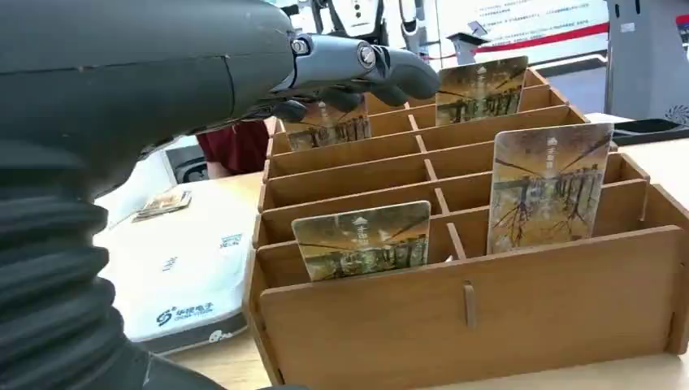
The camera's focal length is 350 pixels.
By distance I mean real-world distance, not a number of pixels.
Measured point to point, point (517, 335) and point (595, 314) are 0.04 metres apart.
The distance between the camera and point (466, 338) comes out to 0.16 metres.
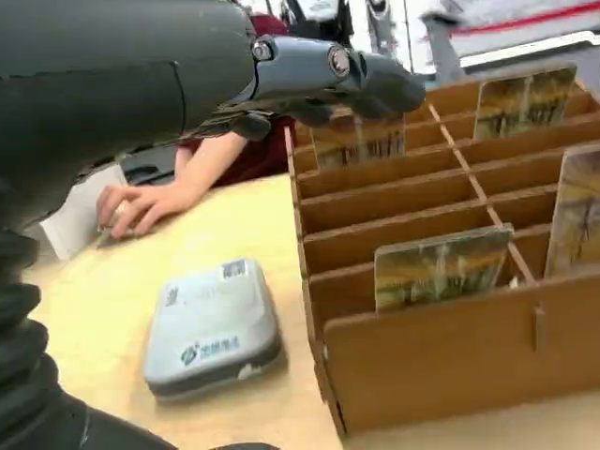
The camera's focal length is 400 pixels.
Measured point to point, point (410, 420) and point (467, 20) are 3.08 metres apart.
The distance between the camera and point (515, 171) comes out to 0.21 metres.
